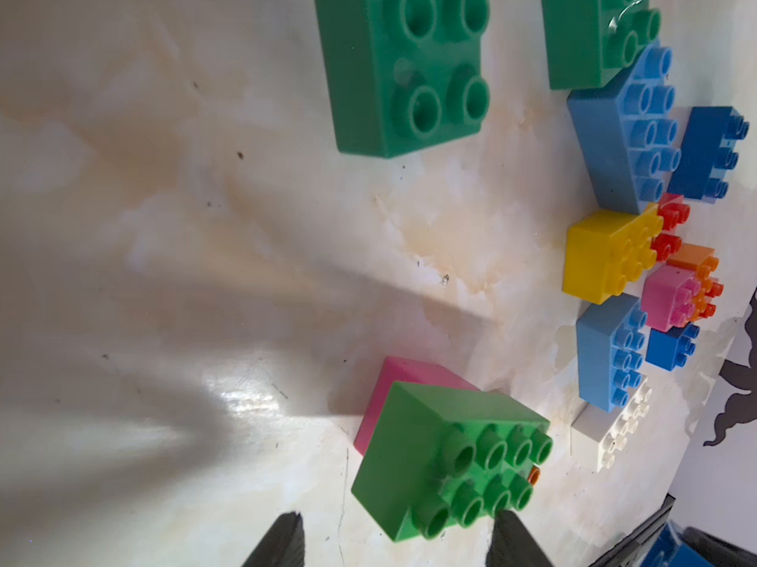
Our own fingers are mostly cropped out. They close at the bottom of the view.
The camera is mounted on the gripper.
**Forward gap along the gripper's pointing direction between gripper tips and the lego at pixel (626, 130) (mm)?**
Around 101mm forward.

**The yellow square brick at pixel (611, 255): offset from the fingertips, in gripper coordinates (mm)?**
Using the gripper's own axes, the move from the fingertips to the yellow square brick at pixel (611, 255) is 94mm to the right, 29mm up and 103mm forward.

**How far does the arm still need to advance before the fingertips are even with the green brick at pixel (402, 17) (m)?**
0.026m ahead.

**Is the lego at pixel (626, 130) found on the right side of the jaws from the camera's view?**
Yes

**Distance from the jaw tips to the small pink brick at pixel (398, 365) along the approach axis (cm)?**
4.5cm along the approach axis.

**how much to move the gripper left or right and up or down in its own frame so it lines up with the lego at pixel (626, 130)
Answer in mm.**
The in-plane displacement from the gripper axis to the lego at pixel (626, 130) amounts to 88mm to the right and 76mm up.

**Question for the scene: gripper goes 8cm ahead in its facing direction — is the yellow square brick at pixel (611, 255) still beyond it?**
Yes

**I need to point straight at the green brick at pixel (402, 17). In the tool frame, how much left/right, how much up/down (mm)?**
To line the gripper up with the green brick at pixel (402, 17) in its own frame, it should move 2mm to the right and 99mm up.

